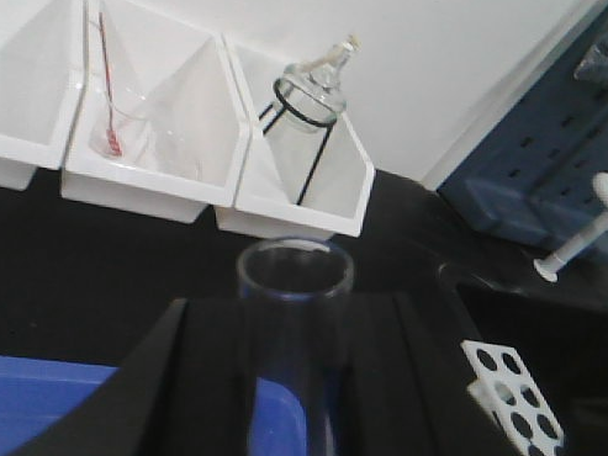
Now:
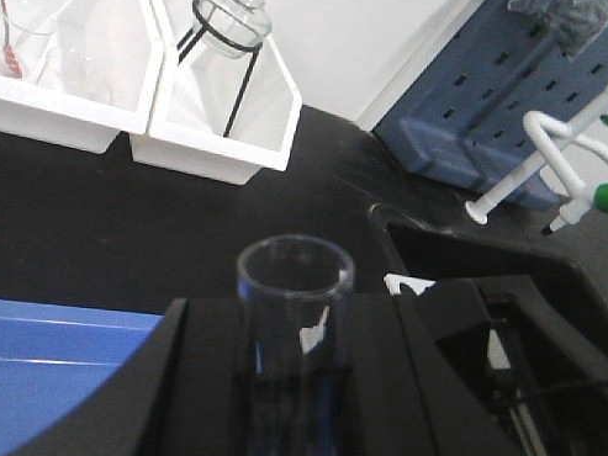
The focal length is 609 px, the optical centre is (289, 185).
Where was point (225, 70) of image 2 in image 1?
[301, 144]
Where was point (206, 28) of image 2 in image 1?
[286, 108]
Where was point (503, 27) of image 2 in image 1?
[568, 93]
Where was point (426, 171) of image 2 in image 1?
[493, 230]
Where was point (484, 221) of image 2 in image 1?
[553, 279]
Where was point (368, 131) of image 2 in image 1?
[433, 190]
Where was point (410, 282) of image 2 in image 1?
[487, 349]
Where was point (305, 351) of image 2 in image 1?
moved
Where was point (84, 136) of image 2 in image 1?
[176, 209]
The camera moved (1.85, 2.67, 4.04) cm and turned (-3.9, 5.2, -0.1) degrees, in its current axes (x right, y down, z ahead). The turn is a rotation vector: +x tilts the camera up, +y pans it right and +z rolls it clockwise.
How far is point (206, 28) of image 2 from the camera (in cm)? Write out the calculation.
Match in image 1: (286, 108)
Lens distortion: small
Without the rotation = (286, 108) rotated by (3.9, -5.2, 0.1) degrees = (230, 65)
Disparity in y = 65 - 28 = 37 px
Pixels from centre = 65 - 185 = -120 px
Depth = (focal length × move down - pixels from centre × move ahead) / disparity = (609 × 2.67 - (-120) × 4.04) / 37 = (1626.03 - (-484.8)) / 37 = 2110.83 / 37 = 57.0 cm
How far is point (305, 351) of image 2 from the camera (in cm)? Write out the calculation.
Match in image 1: it moved, so can't triangulate
Estimated depth ≈ 9.7 cm
